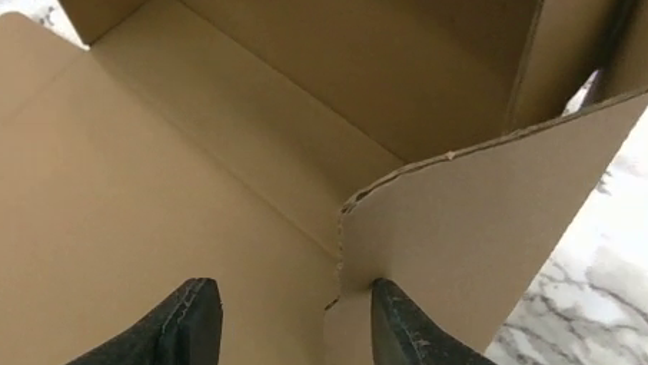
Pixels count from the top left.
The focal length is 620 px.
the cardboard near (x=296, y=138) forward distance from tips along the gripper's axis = 6.1 inches
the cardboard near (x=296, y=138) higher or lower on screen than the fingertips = higher
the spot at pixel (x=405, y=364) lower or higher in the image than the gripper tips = lower
